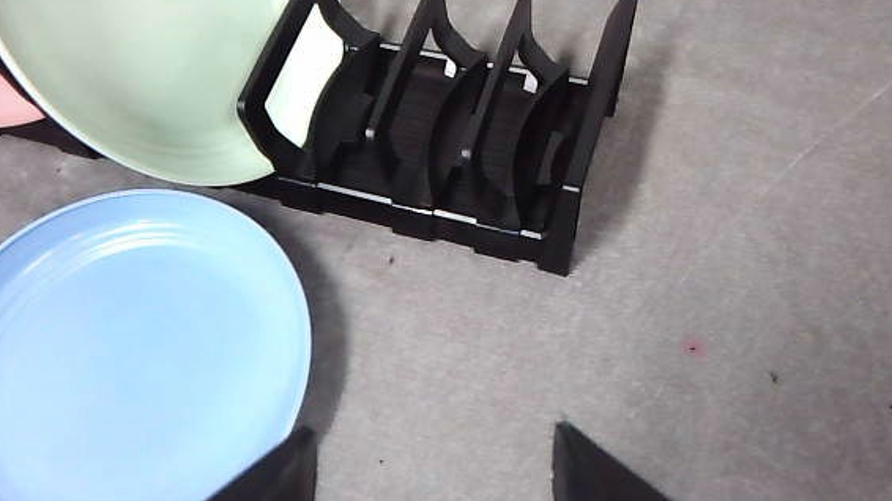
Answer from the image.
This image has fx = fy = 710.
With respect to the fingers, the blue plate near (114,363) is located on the left.
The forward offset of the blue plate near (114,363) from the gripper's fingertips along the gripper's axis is 22.1cm.
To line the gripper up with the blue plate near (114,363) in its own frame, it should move 16.2cm left and 10.0cm down.
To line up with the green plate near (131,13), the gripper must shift left.
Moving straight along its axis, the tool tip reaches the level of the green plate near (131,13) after 27.9cm.
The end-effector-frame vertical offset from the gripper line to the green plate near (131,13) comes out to 6.7cm up.
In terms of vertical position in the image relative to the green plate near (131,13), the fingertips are further down.
